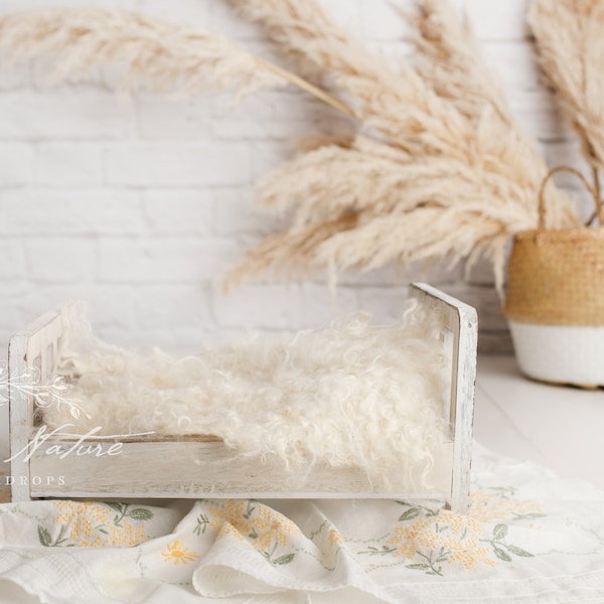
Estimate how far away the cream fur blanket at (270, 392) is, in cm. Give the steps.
Endpoints: (43, 410), (447, 410)
True size ≈ 35.8 cm
Size in the image = 447 − 43 = 404 px
Focal length ≈ 750 px
Depth = focal length × true size ÷ size in the image = 750 × 35.8 ÷ 404 = 66.5 cm
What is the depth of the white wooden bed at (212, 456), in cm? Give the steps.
Endpoints: (8, 386), (473, 397)
True size ≈ 39.4 cm
Size in the image = √((473 − 8)² + (397 − 386)²) = 465 px
Depth = focal length × true size ÷ size in the image = 750 × 39.4 ÷ 465 = 63.5 cm
